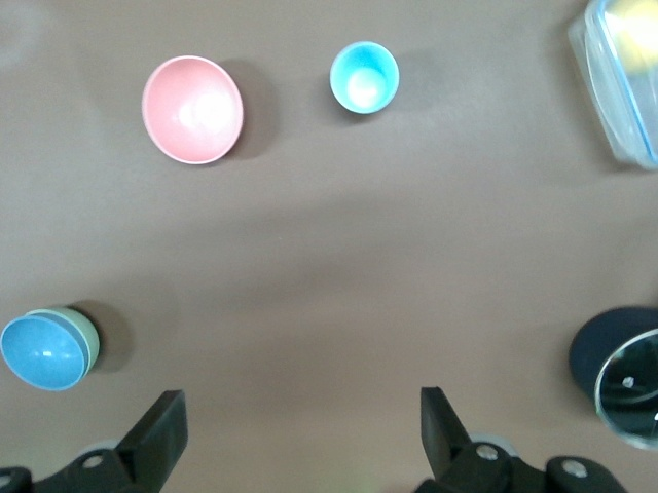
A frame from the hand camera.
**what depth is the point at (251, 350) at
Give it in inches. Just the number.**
25.4

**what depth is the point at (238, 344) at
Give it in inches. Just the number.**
25.4

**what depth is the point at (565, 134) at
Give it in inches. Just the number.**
20.0

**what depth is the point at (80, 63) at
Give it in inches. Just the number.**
22.3

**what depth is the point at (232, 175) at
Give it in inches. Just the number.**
22.8

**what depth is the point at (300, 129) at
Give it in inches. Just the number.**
21.7

